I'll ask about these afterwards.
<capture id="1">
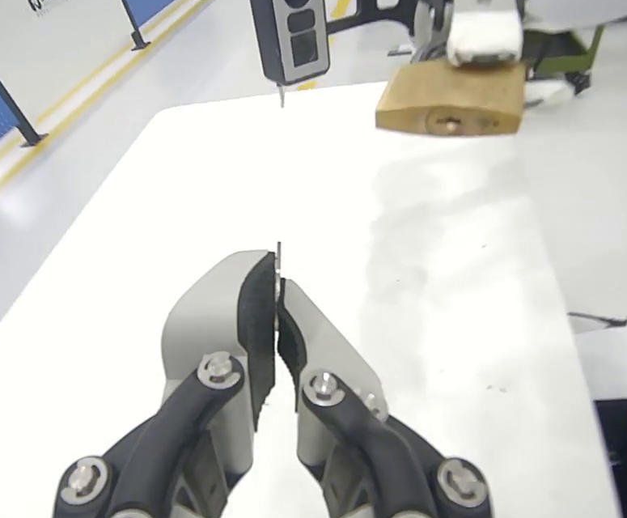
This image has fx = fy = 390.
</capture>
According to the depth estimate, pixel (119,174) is sixty centimetres from the camera.
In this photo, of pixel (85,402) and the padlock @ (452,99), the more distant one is pixel (85,402).
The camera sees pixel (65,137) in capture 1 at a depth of two hundred twenty-two centimetres.
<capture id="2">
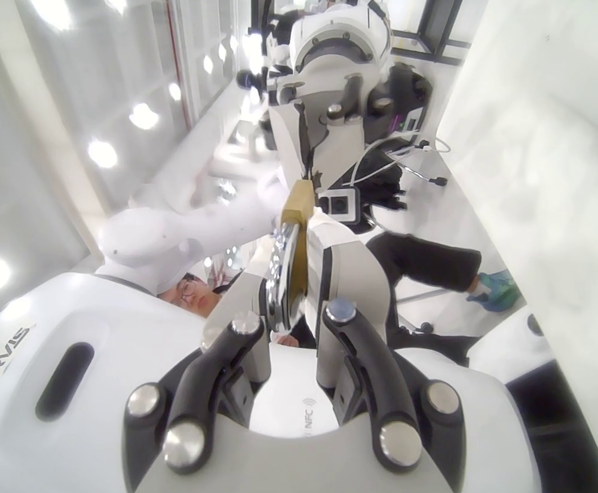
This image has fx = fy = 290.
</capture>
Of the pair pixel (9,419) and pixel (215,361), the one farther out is pixel (9,419).
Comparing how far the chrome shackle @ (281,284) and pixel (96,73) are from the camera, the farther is pixel (96,73).
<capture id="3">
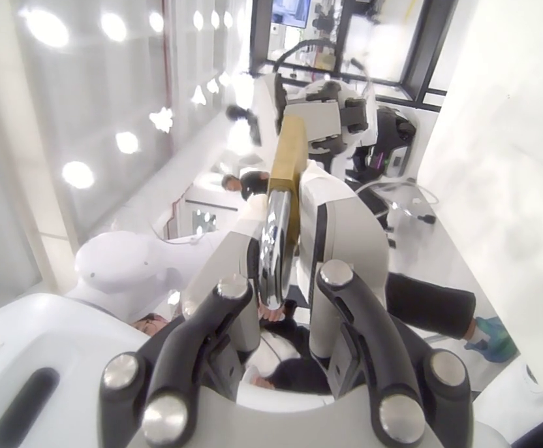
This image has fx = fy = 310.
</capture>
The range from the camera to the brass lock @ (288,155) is twelve centimetres.
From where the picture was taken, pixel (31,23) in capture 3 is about three hundred forty-seven centimetres away.
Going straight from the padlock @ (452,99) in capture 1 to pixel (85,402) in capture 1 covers thirty-eight centimetres.
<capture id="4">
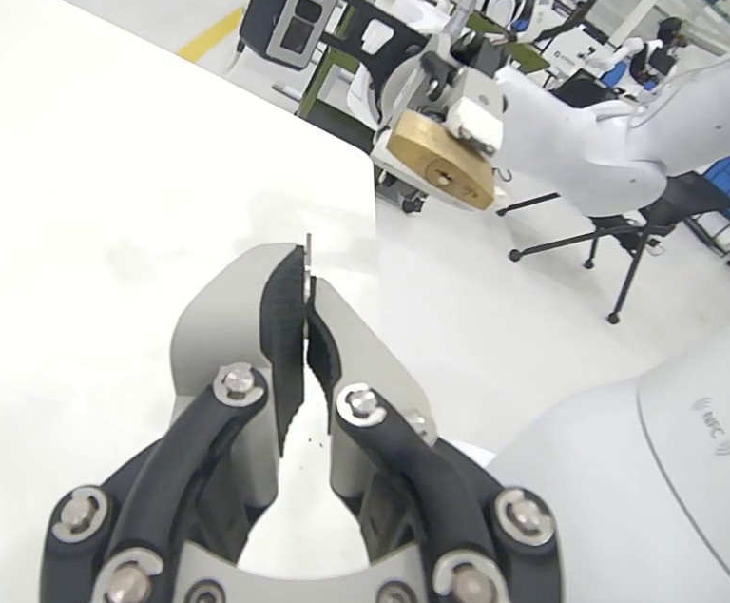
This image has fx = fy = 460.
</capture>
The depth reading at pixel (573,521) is thirty-four centimetres.
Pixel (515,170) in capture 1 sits forty-seven centimetres from the camera.
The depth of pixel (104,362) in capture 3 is thirty-one centimetres.
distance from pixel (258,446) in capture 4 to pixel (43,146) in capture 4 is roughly forty-four centimetres
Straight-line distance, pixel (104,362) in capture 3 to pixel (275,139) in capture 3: twenty-seven centimetres.
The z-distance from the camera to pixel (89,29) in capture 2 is three hundred forty-seven centimetres.
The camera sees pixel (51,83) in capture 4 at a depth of forty-four centimetres.
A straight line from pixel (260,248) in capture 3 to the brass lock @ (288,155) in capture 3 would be four centimetres long.
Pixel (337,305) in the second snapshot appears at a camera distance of nine centimetres.
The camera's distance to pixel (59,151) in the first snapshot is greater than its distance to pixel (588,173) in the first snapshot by seventy-three centimetres.
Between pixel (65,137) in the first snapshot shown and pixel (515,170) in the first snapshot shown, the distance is two hundred fifty-three centimetres.
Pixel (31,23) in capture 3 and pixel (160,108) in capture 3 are two hundred two centimetres apart.
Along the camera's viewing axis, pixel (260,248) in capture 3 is ten centimetres out.
